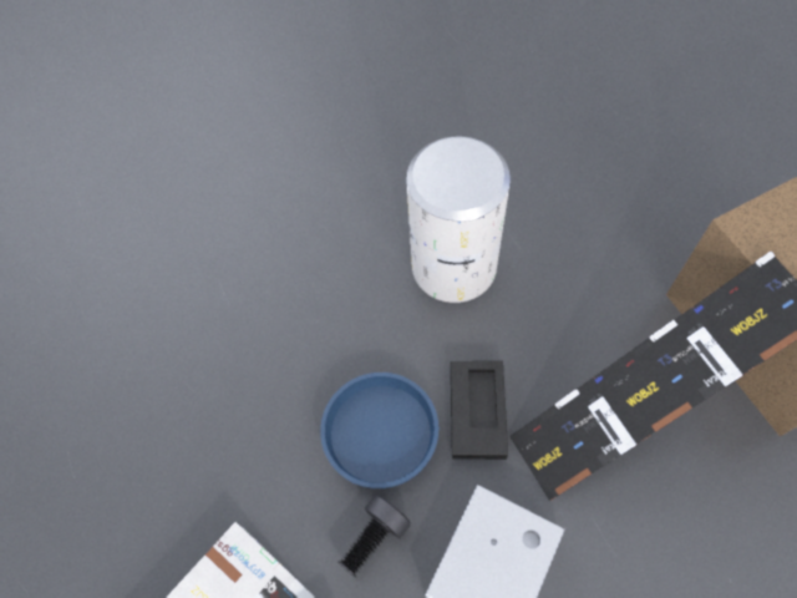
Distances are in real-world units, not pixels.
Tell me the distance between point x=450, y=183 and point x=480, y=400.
0.156 m
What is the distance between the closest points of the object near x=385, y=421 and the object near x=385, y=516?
0.005 m
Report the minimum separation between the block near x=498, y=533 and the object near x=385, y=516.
0.028 m
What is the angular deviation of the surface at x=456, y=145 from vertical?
89 degrees
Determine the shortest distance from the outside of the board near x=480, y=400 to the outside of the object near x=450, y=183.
0.051 m
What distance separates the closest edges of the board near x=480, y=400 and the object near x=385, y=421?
0.009 m
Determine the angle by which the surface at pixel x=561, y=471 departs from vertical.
57 degrees
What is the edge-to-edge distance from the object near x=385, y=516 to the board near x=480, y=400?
0.052 m
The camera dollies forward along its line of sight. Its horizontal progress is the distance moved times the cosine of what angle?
63 degrees
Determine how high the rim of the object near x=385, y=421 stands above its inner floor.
0.012 m
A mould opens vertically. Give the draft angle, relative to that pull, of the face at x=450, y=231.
0 degrees
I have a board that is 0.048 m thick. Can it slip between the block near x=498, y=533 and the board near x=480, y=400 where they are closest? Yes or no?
No
